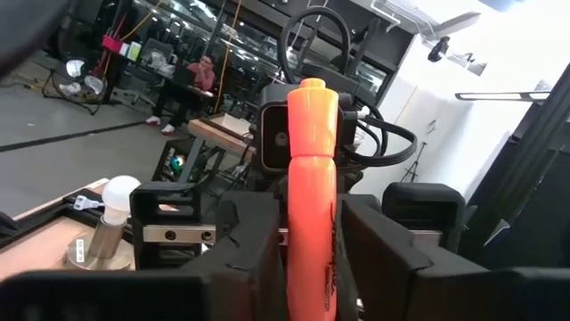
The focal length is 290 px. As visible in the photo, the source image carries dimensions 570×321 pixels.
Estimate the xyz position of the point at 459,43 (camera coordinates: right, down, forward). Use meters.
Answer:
(2.450, -1.708, 4.061)

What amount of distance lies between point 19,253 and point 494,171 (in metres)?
3.110

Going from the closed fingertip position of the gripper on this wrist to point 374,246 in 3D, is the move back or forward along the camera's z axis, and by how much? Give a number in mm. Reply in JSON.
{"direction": "back", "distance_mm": 32}

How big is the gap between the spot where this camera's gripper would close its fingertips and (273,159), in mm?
71

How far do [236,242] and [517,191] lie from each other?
2.816 meters

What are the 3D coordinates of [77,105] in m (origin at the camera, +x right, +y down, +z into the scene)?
(-2.718, -0.750, 3.709)

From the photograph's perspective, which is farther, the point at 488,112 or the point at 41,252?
the point at 488,112

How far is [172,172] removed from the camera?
2.407 metres

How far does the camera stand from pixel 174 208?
0.581ft

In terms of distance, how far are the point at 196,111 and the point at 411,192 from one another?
4465 millimetres

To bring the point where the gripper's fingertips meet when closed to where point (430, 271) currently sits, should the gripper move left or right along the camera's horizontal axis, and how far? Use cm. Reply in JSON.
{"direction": "right", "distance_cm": 1.9}

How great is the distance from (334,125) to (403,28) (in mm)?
5013

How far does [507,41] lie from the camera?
3588 mm

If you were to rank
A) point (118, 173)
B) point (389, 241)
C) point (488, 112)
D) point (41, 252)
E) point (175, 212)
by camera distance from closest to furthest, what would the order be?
point (389, 241) < point (175, 212) < point (41, 252) < point (118, 173) < point (488, 112)

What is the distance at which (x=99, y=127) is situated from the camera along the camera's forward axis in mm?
3404

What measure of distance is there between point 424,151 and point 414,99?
766mm

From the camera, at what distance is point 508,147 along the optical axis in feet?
8.321

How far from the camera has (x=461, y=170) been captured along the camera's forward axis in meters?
3.533

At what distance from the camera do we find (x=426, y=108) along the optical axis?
13.518ft

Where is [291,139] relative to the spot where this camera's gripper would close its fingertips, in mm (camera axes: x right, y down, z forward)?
(-8, -27, -7)

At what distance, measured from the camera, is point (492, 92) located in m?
3.507

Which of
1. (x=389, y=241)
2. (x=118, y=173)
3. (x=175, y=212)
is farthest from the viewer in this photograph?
(x=118, y=173)

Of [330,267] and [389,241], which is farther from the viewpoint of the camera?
[330,267]

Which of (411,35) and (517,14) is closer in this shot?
(517,14)

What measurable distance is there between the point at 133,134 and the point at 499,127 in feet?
14.685

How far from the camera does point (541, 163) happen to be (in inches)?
84.29

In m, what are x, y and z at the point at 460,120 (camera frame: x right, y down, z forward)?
(2.388, -0.584, 3.929)
